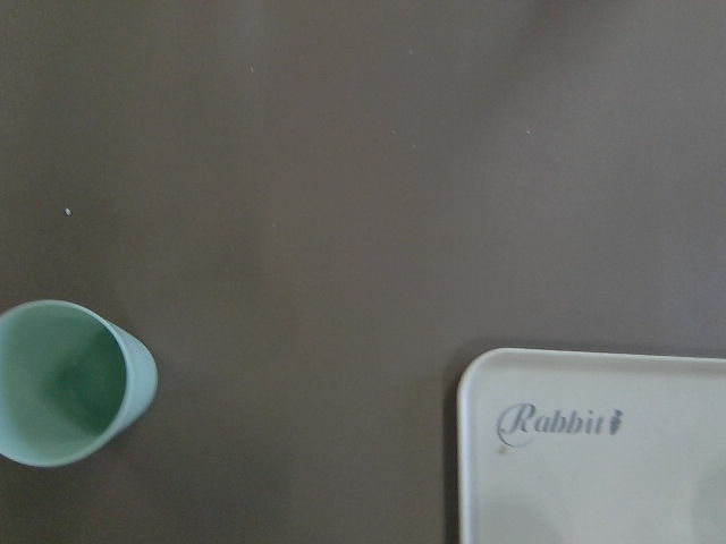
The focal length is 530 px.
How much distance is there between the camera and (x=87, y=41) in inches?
14.56

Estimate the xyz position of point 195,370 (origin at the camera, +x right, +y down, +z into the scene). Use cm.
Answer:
(-10.7, 6.1, 33.8)

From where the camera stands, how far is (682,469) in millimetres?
356

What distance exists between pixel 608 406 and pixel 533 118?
213 mm

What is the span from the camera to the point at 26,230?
34.4 cm

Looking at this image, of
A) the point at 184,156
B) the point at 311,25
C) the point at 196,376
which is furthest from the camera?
the point at 311,25

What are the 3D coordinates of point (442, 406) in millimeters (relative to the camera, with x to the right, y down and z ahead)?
(53, 87, 349)

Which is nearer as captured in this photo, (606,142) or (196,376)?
(196,376)

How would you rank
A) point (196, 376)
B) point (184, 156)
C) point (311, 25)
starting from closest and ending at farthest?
point (196, 376) < point (184, 156) < point (311, 25)

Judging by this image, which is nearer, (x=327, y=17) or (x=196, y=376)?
(x=196, y=376)

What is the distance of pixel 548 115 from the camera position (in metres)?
0.40

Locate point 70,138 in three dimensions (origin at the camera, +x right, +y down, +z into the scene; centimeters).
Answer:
(-19.8, -9.2, 35.7)

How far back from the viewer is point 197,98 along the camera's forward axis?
370 mm

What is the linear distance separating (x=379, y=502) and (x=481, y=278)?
0.534ft

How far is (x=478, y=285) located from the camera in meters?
0.37

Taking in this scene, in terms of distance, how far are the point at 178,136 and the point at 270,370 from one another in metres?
0.17

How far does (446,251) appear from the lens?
0.37 meters

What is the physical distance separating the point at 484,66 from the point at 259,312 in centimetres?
24.7

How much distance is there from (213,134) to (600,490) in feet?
1.17

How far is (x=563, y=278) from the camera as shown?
0.37m

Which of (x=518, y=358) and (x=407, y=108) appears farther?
(x=407, y=108)

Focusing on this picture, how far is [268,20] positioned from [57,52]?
0.487 ft

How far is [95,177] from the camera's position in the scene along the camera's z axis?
35.4cm
